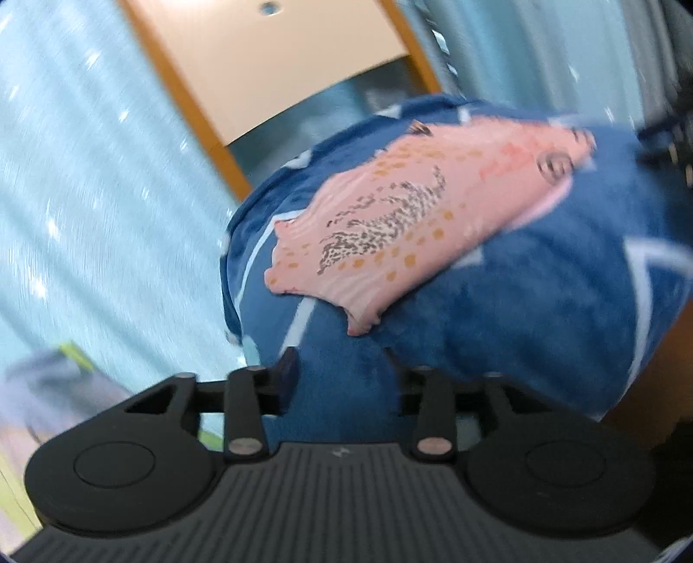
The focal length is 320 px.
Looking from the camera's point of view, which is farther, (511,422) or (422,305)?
(422,305)

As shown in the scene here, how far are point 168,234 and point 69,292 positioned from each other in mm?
180

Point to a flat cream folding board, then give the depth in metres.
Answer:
(277, 65), 0.322 metres

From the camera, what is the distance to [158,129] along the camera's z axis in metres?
0.33

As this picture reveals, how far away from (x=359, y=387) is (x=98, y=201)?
0.40m

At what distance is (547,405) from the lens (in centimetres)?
7.1

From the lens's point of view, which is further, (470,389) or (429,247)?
(429,247)

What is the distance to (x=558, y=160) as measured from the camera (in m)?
0.17

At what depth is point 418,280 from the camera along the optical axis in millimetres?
160

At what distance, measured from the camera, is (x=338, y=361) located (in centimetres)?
16.1

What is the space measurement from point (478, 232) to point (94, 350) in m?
0.51

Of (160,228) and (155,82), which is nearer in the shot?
(155,82)

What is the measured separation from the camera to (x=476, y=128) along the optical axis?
0.850 ft

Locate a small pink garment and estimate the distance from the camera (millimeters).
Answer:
[416,225], 182 millimeters

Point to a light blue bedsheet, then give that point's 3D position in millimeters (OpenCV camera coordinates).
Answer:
(87, 195), at (-332, -114, 313)

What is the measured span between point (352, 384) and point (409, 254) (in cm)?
7.1

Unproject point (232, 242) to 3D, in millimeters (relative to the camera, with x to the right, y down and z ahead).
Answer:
(-125, -46, 350)

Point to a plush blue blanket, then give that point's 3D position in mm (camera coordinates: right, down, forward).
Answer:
(542,312), at (92, 13, 131)

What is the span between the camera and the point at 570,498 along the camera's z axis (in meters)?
0.04

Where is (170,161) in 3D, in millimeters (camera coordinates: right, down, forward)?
(-219, -155, 350)

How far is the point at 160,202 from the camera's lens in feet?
1.20
